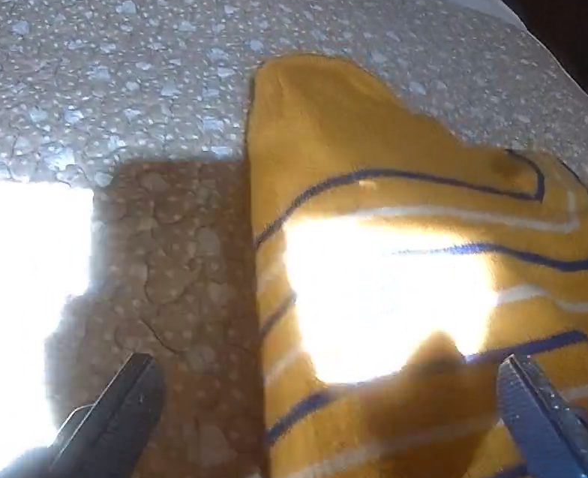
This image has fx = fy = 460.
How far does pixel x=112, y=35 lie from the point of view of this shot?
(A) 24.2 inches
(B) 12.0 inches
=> B
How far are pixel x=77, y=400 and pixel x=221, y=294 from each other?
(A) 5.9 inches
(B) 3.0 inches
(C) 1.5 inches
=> B
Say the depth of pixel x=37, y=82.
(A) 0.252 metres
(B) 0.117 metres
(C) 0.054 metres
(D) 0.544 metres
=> A
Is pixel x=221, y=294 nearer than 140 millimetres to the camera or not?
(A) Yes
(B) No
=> B
